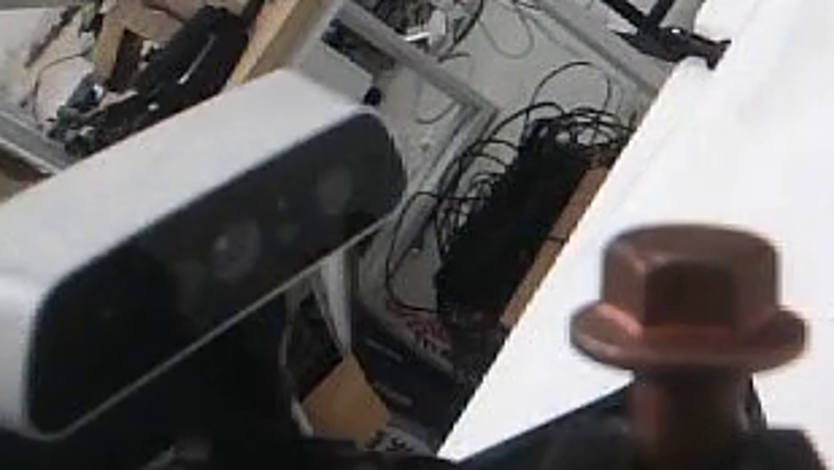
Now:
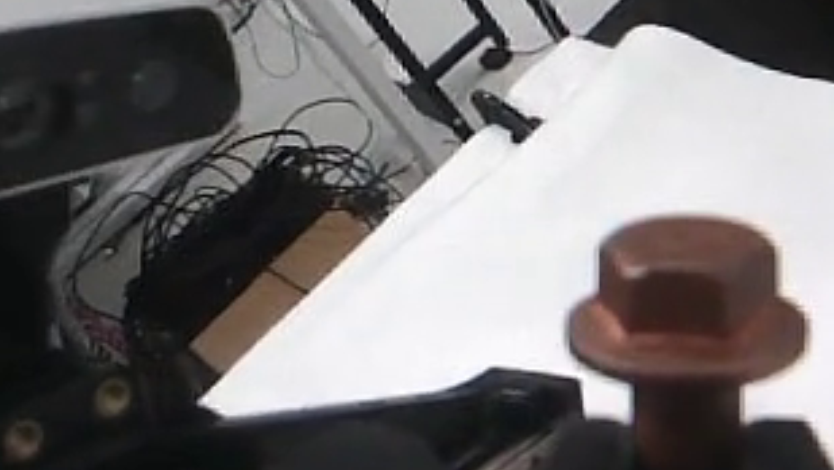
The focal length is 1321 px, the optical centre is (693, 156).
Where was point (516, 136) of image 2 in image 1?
[710, 62]
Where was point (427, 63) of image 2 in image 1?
[646, 8]
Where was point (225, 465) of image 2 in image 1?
moved
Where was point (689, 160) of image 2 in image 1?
out of view
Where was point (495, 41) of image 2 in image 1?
out of view
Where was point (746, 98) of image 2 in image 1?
out of view
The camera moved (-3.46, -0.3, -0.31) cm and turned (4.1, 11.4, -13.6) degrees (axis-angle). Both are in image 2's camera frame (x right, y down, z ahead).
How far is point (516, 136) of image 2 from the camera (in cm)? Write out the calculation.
Same point in image 1: (710, 62)
Lens distortion: small
Corrected for the turn = (710, 62) rotated by (-4.1, -11.4, 13.6) degrees = (458, 131)
Shift in x = 458 − 516 = -58 px
Pixels from centre = 458 − 693 = -235 px
Depth = (focal length × move right − pixels from centre × move ahead) ÷ shift = (1321 × (-3.46) − (-235) × (-0.31)) ÷ (-58) = (-4570.66 − 72.85) ÷ (-58) = -4643.51 ÷ (-58) = 80.1 cm
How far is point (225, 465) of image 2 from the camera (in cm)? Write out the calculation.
Same point in image 1: it moved, so can't triangulate
Estimated depth ≈ 17.2 cm
